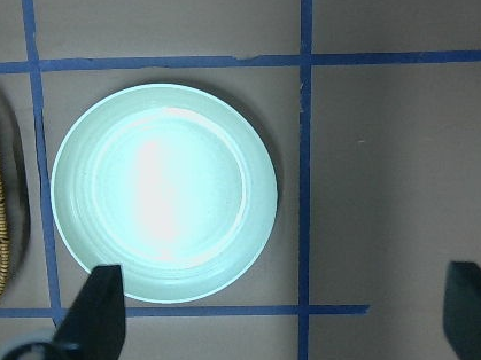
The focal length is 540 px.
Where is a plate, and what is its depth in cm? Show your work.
Pixel: (164, 179)
Opposite edges: (68, 133), (260, 250)
Span in pixels = √((260 − 68)² + (250 − 133)²) = 225 px
Actual span ≈ 19.6 cm
Depth = focal length × actual span / span in pixels = 540 × 19.6 / 225 = 47.0 cm
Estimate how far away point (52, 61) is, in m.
0.47
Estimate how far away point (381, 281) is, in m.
0.51
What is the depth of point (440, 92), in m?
0.47
